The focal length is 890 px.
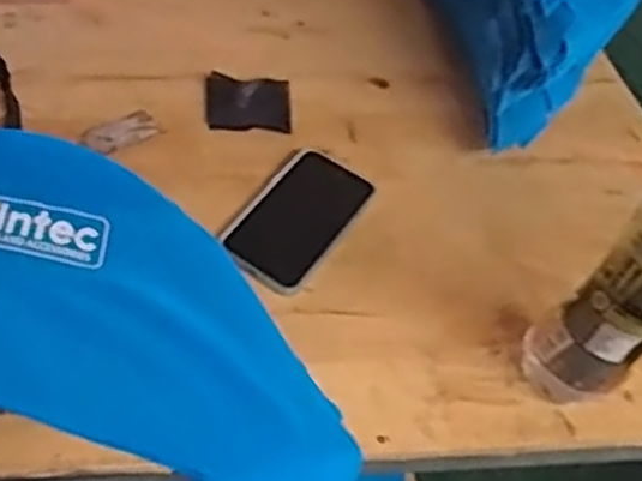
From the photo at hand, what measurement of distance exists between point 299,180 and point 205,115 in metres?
0.105

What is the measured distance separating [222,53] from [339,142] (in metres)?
0.145

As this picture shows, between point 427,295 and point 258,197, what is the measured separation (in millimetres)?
151

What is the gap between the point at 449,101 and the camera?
0.885 m

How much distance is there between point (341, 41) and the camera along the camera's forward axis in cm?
91.5

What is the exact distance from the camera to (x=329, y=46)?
908 millimetres

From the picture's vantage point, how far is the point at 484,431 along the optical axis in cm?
68.1

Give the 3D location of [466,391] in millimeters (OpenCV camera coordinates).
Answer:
(97, 107, 699)

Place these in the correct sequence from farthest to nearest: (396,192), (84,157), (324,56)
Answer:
(324,56), (396,192), (84,157)

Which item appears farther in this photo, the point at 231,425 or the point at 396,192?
the point at 396,192

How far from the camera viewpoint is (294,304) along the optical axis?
69.8cm

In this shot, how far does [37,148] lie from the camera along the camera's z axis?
0.702 metres

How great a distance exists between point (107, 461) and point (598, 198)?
1.660ft

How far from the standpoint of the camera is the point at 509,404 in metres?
0.702

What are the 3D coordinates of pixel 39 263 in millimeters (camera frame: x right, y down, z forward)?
(-210, 18, 648)

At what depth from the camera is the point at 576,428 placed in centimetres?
70.3

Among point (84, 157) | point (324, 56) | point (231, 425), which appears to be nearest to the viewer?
point (231, 425)

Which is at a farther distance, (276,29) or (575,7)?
(276,29)

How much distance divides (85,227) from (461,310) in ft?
0.970

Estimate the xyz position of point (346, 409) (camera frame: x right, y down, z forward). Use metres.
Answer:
(0.013, 0.118, 0.659)

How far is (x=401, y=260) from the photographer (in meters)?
0.752

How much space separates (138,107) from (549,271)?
0.366 m

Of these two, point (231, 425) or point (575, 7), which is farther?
point (575, 7)
